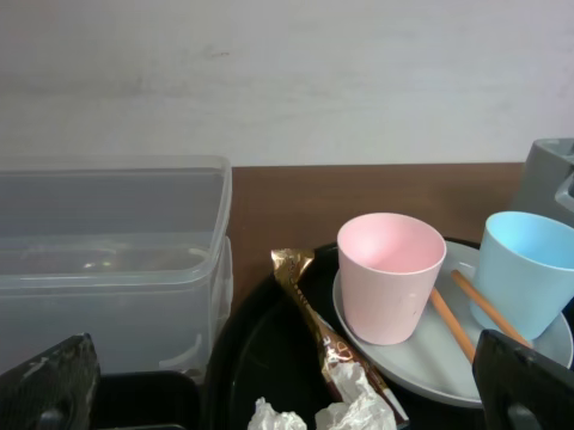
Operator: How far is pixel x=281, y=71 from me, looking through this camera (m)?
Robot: 0.56 m
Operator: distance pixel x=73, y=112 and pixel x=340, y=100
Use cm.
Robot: 39 cm
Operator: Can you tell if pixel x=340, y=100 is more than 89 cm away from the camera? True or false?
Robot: False
